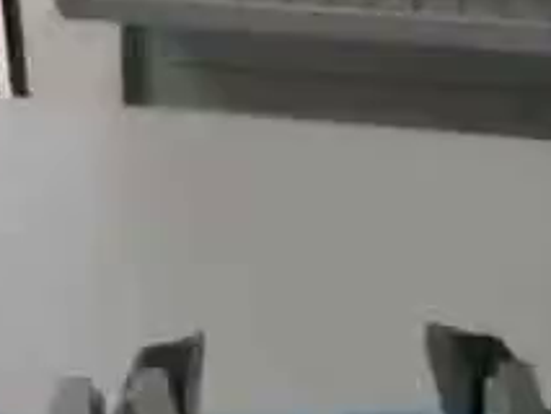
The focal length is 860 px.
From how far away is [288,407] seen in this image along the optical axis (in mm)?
335

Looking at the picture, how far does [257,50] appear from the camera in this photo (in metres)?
1.48

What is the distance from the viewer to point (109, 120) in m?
0.59

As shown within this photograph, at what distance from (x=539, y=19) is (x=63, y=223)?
791 millimetres

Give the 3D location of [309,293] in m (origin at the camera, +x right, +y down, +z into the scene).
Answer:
(0.016, 0.041, 0.406)

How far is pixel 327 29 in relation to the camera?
1.09 meters

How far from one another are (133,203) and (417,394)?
0.21 meters

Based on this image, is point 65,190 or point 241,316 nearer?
point 241,316

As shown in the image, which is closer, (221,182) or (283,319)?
(283,319)

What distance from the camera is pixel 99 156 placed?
0.54 m

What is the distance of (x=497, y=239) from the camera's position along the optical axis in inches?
17.90

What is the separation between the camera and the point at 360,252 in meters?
0.44

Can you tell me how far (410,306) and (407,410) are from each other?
2.89 inches

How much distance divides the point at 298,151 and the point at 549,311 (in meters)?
0.21

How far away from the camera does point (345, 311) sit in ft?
1.29

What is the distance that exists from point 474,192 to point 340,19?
0.62 metres

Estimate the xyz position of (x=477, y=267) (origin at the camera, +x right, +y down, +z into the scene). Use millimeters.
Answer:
(102, 30, 430)

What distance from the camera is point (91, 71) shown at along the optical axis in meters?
1.50

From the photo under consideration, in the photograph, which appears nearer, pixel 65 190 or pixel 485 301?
pixel 485 301

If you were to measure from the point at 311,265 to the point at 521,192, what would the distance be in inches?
6.00

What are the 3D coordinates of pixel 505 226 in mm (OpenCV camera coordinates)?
(126, 11, 467)
